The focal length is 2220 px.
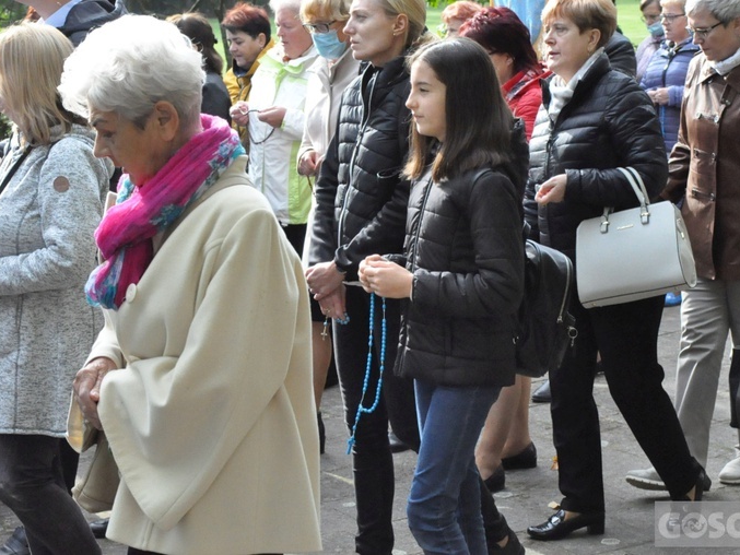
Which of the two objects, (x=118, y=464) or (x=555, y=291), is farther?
(x=555, y=291)

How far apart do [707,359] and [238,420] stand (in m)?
5.10

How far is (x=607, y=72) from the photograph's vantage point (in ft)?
27.7

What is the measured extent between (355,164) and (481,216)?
57.2 inches

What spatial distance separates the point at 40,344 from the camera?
7318mm

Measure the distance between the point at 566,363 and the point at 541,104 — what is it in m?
1.24

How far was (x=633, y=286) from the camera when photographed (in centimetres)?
820

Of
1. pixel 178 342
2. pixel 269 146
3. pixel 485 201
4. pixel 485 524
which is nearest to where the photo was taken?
pixel 178 342

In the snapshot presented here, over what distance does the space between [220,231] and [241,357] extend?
0.95 feet

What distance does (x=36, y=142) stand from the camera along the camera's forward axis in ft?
23.9

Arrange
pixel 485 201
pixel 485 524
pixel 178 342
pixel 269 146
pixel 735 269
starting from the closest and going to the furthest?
1. pixel 178 342
2. pixel 485 201
3. pixel 485 524
4. pixel 735 269
5. pixel 269 146

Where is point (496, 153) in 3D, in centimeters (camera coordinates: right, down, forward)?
(38, -37, 668)

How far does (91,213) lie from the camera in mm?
7118

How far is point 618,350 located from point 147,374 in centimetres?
400

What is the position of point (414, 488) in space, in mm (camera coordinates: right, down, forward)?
(137, 646, 6786)

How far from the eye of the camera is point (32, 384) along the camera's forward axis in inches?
288

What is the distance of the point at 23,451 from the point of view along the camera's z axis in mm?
7179

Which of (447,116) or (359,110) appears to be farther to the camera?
(359,110)

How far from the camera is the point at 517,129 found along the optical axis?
691 centimetres

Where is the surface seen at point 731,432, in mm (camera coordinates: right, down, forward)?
(1819, 778, 11157)

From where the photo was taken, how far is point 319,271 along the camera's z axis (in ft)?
26.2

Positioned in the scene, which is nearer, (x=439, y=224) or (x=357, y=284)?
(x=439, y=224)

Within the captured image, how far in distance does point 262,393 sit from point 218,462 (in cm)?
18
